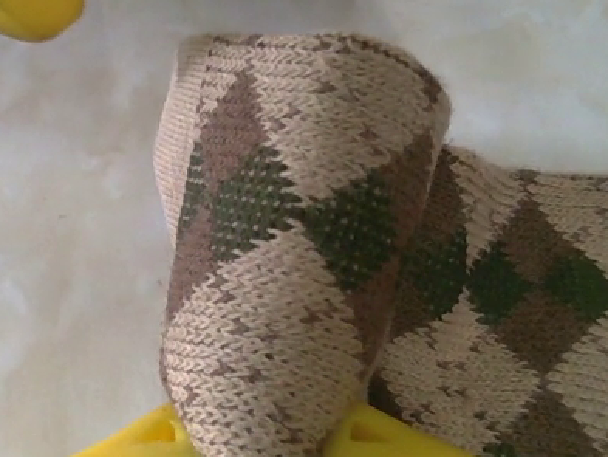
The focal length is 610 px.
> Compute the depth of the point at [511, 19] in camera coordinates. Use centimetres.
Its depth is about 15.6 cm.
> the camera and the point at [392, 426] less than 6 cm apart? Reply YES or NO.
NO
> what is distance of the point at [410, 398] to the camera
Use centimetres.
10.6 cm, roughly.
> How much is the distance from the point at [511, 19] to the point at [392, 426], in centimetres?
It's about 11.6 cm.
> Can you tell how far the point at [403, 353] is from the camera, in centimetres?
It's 10.9 cm away.
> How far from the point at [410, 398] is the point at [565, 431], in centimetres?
They're about 2.7 cm apart.
